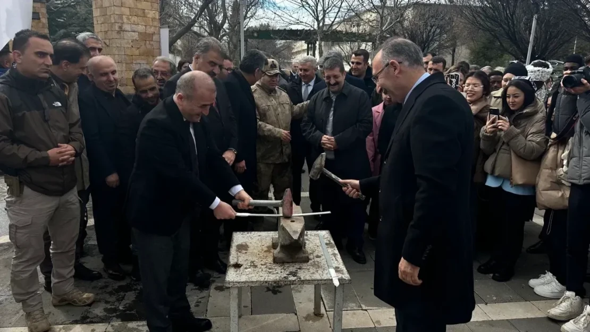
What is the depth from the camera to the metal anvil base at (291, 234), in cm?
252.3
